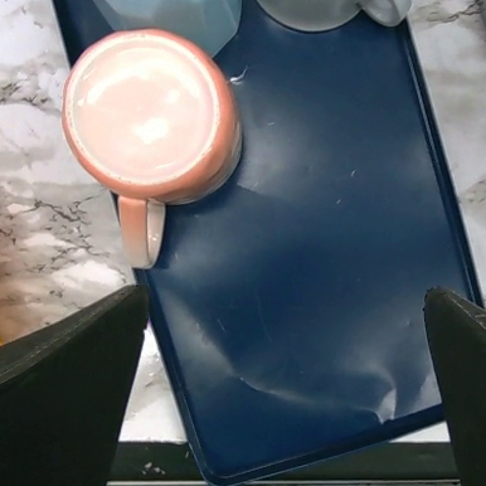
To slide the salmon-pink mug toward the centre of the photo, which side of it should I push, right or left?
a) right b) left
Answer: b
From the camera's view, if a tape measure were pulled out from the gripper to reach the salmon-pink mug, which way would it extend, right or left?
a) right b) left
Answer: b
